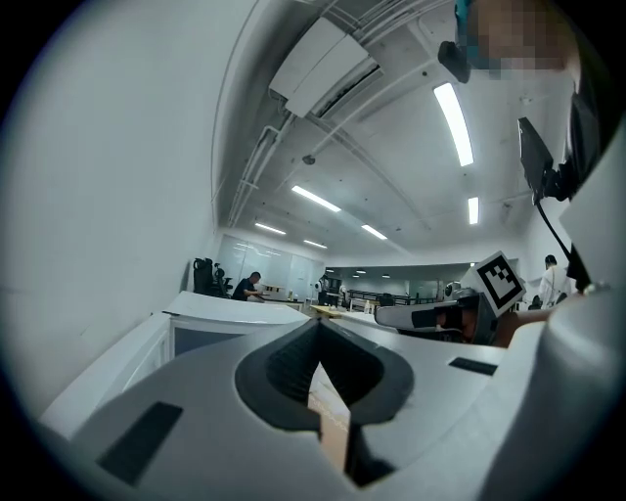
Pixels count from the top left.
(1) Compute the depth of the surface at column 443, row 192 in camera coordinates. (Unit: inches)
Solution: 100.5 in.
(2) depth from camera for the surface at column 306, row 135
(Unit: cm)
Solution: Roughly 228.9 cm from the viewpoint.
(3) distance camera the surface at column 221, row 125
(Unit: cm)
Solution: 96.8 cm.
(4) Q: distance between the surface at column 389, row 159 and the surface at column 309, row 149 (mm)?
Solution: 1532 mm
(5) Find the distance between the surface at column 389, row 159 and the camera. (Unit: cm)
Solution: 226.5 cm from the camera.
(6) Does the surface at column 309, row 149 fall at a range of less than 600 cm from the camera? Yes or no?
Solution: yes
